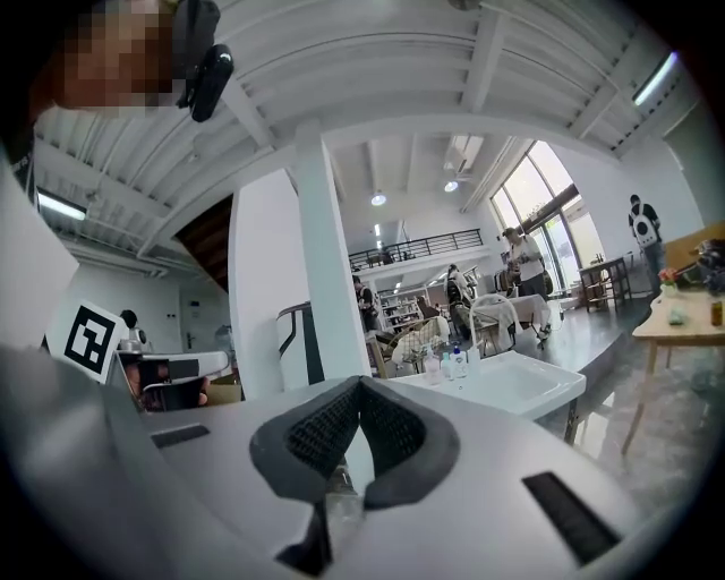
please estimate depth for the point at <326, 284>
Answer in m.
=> roughly 0.854 metres
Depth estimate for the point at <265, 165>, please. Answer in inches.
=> roughly 47.4 inches
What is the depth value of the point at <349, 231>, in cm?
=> roughly 675.6 centimetres
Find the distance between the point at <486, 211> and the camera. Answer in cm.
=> roughly 541.3 centimetres
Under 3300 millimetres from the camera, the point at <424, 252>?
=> nope
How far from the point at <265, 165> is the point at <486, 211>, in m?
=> roughly 7.368 metres
